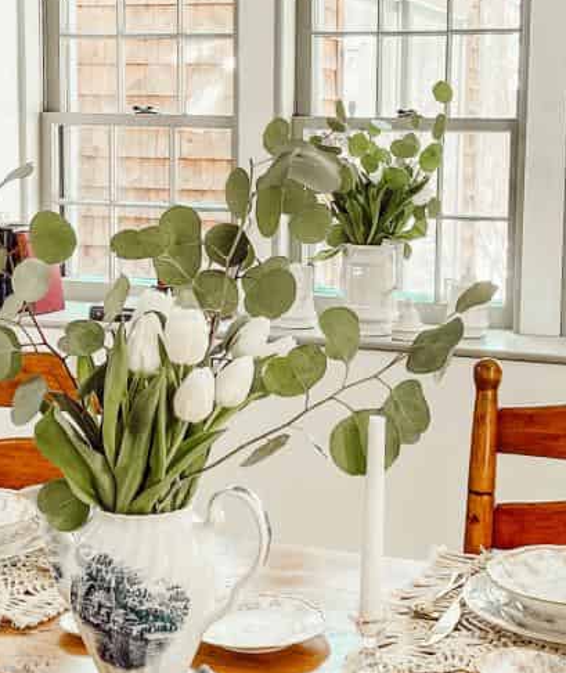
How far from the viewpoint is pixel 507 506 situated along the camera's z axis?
1843 mm

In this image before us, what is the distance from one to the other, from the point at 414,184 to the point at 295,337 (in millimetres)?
452

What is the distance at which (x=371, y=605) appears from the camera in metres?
1.29

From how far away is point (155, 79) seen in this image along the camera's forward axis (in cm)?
372

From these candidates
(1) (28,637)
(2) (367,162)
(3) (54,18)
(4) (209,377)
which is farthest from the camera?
(3) (54,18)

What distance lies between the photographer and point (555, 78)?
3183mm

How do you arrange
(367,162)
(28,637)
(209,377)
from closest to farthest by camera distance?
(209,377), (28,637), (367,162)

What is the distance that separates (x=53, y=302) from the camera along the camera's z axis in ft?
11.3

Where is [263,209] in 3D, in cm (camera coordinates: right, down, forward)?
(-2, -12, 122)

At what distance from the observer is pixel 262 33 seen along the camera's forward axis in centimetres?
345

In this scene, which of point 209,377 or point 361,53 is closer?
point 209,377

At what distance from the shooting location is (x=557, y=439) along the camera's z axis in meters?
1.88

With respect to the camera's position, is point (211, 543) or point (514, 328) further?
point (514, 328)

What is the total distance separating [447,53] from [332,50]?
1.03 ft

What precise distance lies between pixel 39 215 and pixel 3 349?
0.43 ft

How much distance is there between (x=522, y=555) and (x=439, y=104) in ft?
6.48

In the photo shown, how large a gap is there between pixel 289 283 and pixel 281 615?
1.52ft

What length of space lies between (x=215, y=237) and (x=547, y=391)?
1.86 meters

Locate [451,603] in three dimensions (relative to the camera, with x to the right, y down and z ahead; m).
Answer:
(0.20, 0.32, 1.58)

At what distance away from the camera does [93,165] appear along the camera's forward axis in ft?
12.6

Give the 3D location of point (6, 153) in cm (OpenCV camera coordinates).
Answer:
(-78, -52, 378)

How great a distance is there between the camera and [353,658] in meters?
1.38

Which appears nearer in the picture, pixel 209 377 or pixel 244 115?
pixel 209 377
